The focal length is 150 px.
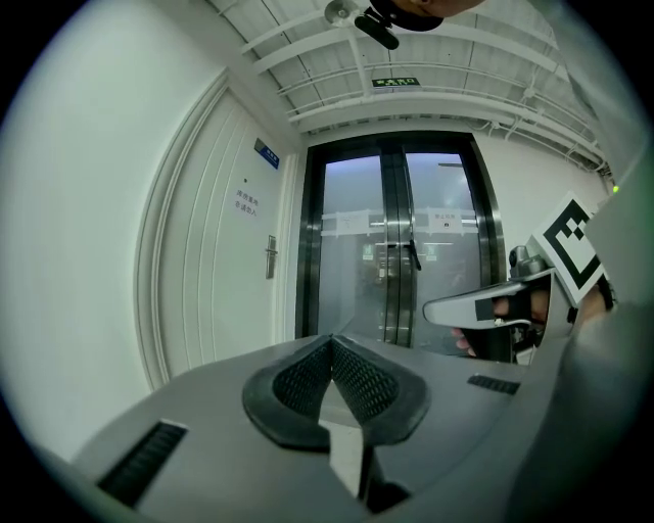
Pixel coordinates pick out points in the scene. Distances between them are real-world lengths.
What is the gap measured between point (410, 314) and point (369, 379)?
4.415 feet

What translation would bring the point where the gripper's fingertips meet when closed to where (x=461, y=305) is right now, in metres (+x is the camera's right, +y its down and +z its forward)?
(0.116, -0.012, 0.005)

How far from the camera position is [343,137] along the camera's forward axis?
1.46 metres

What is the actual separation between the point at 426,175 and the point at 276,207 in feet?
4.67

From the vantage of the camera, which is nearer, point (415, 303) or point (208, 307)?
point (208, 307)

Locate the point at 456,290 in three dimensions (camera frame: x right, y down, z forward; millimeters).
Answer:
(1077, 247, 1067)

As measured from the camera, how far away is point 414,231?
121.9 centimetres

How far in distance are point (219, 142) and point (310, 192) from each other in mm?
1005

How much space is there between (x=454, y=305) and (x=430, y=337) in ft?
4.48

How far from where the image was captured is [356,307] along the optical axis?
1362 millimetres

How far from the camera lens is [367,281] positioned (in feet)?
4.42

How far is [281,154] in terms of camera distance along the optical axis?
1.18 metres

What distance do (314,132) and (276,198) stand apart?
117.4cm

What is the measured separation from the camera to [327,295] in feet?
4.82

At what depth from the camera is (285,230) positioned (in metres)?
1.26

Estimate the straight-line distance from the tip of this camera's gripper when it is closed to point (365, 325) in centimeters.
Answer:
135.6

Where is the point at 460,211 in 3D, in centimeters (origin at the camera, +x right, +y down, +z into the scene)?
(119.4, -44.5, 110.7)

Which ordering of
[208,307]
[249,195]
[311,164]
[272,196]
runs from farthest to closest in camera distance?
[311,164], [272,196], [249,195], [208,307]

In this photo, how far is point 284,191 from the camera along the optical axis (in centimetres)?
125.1

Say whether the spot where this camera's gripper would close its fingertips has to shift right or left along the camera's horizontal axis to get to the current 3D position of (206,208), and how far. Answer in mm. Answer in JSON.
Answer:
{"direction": "left", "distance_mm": 630}

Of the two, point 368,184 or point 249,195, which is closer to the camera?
point 249,195

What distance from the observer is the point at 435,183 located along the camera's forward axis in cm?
119.5

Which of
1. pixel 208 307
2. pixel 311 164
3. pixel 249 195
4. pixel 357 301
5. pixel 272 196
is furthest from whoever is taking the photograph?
pixel 311 164

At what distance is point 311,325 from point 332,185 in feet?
4.88

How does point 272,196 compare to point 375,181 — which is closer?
point 272,196

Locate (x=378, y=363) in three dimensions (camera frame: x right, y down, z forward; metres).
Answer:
(0.024, 0.048, 0.063)

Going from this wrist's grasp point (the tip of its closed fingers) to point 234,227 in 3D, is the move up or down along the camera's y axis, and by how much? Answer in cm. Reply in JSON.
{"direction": "up", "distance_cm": 25.6}
